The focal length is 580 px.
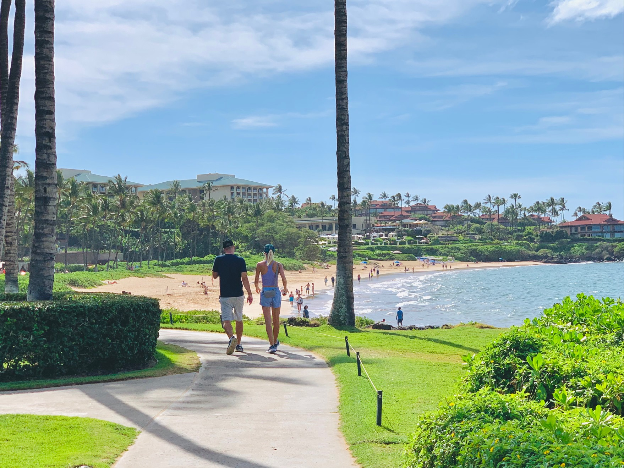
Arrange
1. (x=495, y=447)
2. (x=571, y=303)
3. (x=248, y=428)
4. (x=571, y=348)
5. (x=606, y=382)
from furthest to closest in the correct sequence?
(x=571, y=303), (x=248, y=428), (x=571, y=348), (x=606, y=382), (x=495, y=447)

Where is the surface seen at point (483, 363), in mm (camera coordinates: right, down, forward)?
(1330, 1005, 4469)

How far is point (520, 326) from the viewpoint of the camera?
5688 millimetres

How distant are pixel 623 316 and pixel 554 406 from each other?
2.78 m

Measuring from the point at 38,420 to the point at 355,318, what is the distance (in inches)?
468

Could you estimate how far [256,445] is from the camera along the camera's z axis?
5.02 metres

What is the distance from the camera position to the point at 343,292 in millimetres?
15828

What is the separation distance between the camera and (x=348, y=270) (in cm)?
1595

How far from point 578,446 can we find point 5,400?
5.98 m

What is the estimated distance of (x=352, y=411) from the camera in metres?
6.16

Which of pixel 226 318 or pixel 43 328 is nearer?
pixel 43 328

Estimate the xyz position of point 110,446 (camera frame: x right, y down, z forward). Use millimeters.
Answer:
(-1667, 1759, 4789)

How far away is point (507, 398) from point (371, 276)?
245ft

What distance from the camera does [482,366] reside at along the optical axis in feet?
14.6

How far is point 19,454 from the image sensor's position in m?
4.37

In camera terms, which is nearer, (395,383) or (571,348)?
(571,348)

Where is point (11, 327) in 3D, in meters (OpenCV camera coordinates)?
(-3.79, 1.18, 7.29)

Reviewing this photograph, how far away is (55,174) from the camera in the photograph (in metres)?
8.95

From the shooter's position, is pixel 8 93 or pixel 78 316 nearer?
pixel 78 316

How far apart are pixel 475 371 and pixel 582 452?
6.67 feet

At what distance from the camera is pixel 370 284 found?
68188 millimetres

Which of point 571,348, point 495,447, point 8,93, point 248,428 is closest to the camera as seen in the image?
point 495,447

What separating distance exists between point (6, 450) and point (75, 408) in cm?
156
